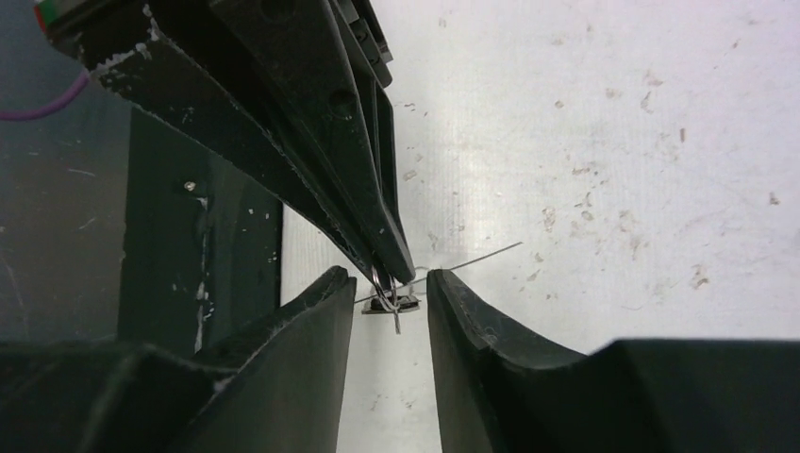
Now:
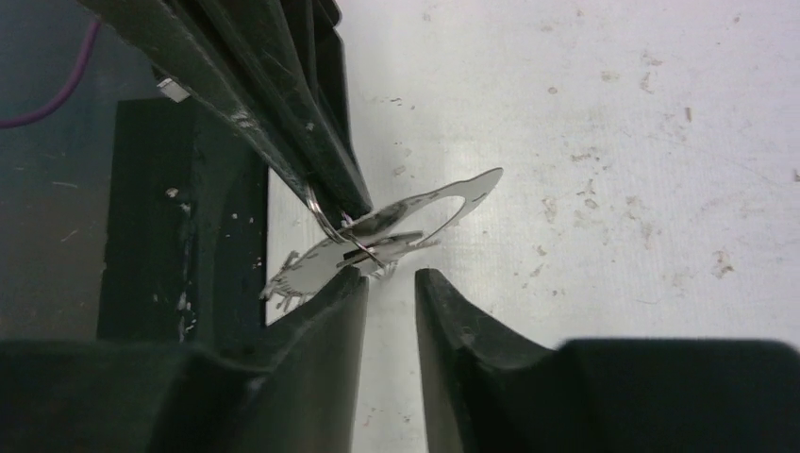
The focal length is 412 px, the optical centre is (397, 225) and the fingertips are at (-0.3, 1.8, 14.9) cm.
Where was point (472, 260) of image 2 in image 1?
[474, 264]
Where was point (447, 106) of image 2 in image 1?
[458, 114]
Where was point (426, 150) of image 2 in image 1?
[437, 156]
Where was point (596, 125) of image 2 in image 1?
[597, 141]
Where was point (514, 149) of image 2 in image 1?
[519, 160]
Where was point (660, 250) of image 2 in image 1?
[646, 261]
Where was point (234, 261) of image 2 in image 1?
[250, 255]
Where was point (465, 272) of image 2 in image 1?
[467, 274]
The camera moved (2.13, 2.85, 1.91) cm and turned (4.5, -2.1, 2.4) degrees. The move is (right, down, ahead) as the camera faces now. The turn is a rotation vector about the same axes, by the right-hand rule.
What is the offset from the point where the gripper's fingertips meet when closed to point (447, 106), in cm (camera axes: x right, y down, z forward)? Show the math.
Same point in image 1: (458, 114)
Lens distortion: small
With the camera's turn undone = (458, 114) rotated by (-4.5, 2.1, -2.4) degrees = (468, 145)
Shift in y = 145 - 106 = 39 px
Pixels from centre = 145 - 225 = -80 px
Depth = (focal length * move down - pixels from centre * move ahead) / shift = (412 * 2.85 - (-80) * 1.91) / 39 = (1174.2 - (-152.8)) / 39 = 1327 / 39 = 34.0 cm
Right of the camera = (x - centre x) * depth / focal length = (447 - 397) * 34.0 / 412 = 4.1 cm
Down from the camera = (y - centre y) * depth / focal length = (106 - 225) * 34.0 / 412 = -9.8 cm
From the fingertips = (right, down, depth) - fingertips = (4.1, -9.8, 34.0) - (-0.3, 1.8, 14.9) = (4.4, -11.6, 19.1) cm
Between the fingers? no
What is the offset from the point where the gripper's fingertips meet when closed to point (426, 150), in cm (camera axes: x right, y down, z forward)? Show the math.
Same point in image 1: (437, 156)
Lens distortion: small
With the camera's turn undone = (437, 156) rotated by (-4.5, 2.1, -2.4) degrees = (450, 187)
Shift in y = 187 - 150 = 37 px
Pixels from centre = 187 - 225 = -38 px
Depth = (focal length * move down - pixels from centre * move ahead) / shift = (412 * 2.85 - (-38) * 1.91) / 37 = (1174.2 - (-72.58)) / 37 = 1246.78 / 37 = 33.7 cm
Right of the camera = (x - centre x) * depth / focal length = (426 - 397) * 33.7 / 412 = 2.4 cm
Down from the camera = (y - centre y) * depth / focal length = (150 - 225) * 33.7 / 412 = -6.1 cm
From the fingertips = (right, down, depth) - fingertips = (2.4, -6.1, 33.7) - (-0.3, 1.8, 14.9) = (2.7, -7.9, 18.8) cm
Between the fingers? no
